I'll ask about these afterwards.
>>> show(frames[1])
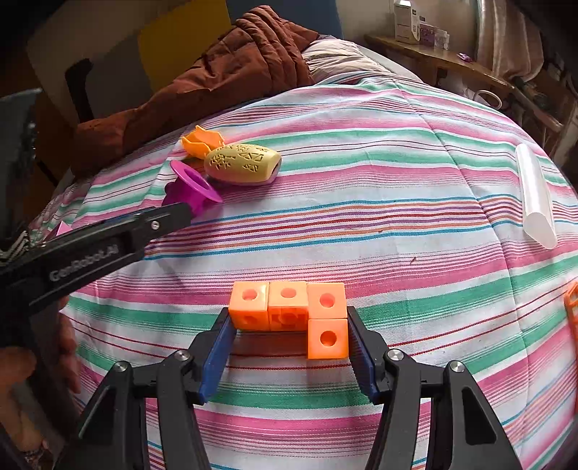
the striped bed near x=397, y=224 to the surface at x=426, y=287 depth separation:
24 millimeters.
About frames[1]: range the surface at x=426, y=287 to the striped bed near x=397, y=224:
49 millimeters.
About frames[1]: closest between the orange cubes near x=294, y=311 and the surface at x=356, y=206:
The orange cubes near x=294, y=311.
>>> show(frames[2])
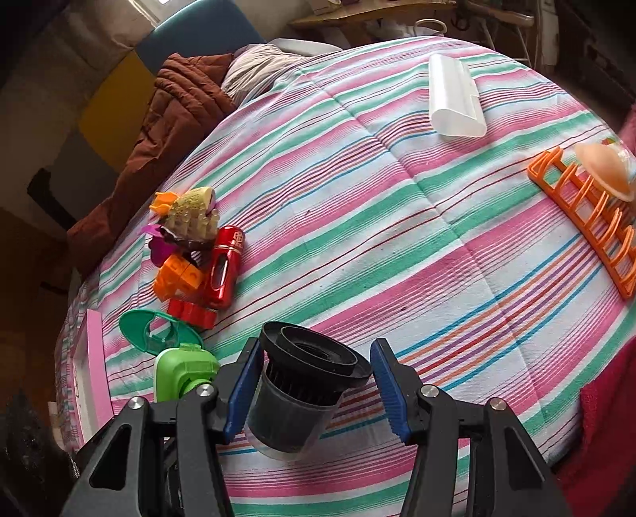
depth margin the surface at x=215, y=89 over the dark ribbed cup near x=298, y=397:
241 millimeters.
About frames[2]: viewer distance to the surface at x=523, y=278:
112 millimeters.
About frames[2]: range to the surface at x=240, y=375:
87 millimeters.
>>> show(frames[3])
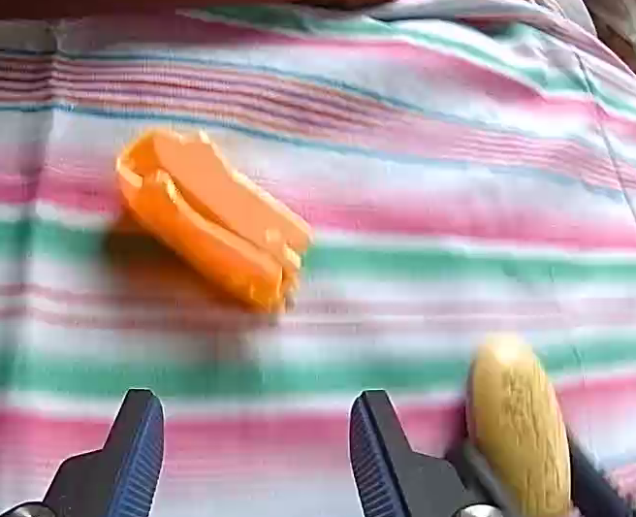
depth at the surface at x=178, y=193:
182 millimeters.
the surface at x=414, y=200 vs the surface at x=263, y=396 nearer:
The surface at x=263, y=396.
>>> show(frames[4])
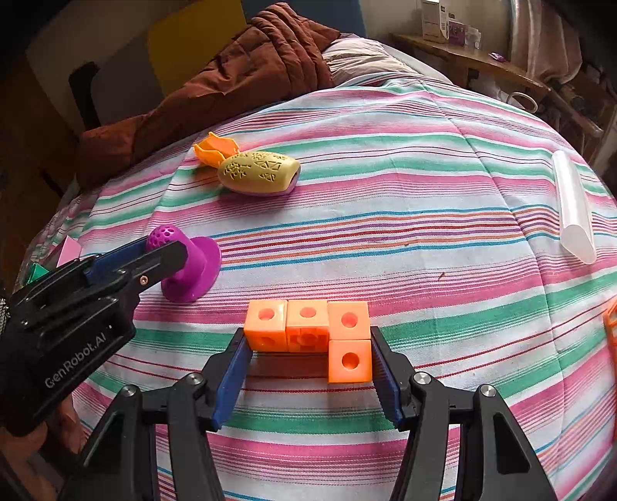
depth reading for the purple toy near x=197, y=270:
152 millimeters.
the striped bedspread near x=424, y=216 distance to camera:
150 millimeters.
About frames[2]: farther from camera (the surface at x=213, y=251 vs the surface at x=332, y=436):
The surface at x=213, y=251.
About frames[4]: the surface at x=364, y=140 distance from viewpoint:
200 millimeters.
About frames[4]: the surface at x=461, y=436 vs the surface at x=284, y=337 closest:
The surface at x=461, y=436.
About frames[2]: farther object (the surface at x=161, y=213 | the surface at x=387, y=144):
The surface at x=161, y=213.
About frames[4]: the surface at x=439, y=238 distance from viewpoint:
140 millimeters.
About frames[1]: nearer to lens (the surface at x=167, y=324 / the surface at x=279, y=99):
The surface at x=167, y=324.
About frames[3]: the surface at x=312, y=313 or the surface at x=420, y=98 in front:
The surface at x=312, y=313.
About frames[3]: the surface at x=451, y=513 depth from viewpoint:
84 millimeters.
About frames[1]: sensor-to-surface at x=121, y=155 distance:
273 millimeters.
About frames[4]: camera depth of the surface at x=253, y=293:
147 millimeters.
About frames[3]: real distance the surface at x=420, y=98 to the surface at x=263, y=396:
171 millimeters.
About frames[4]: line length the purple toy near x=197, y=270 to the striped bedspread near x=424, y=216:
163 millimeters.
